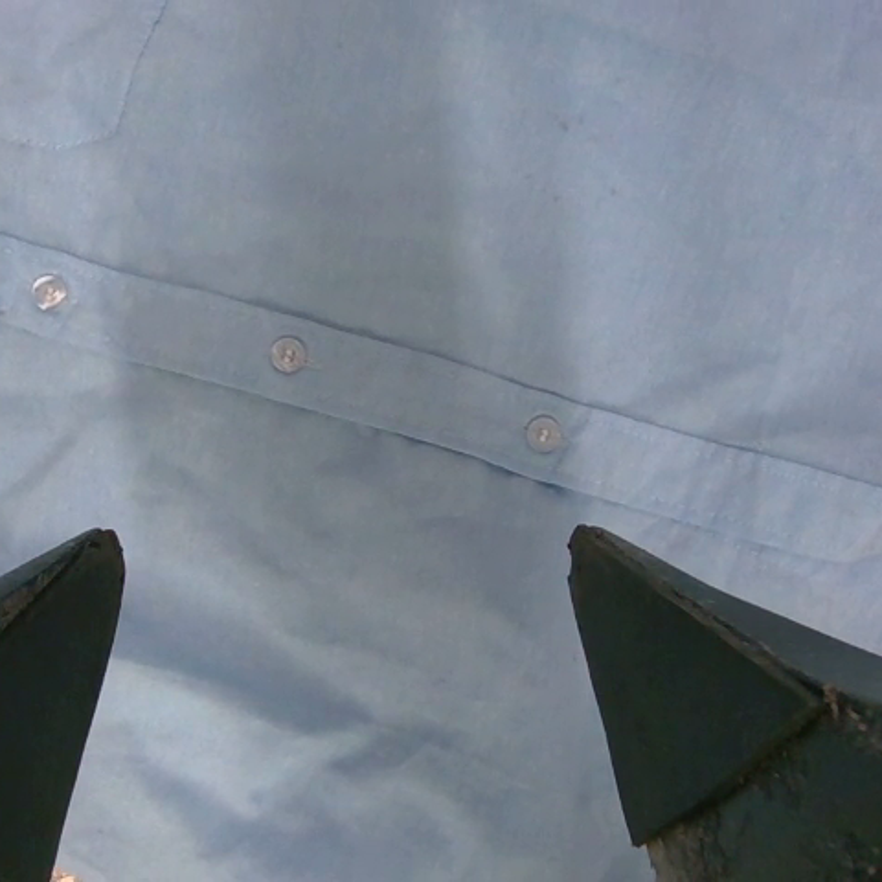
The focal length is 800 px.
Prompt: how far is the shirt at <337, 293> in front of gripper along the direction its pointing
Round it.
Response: The shirt at <337, 293> is 0.13 meters ahead.

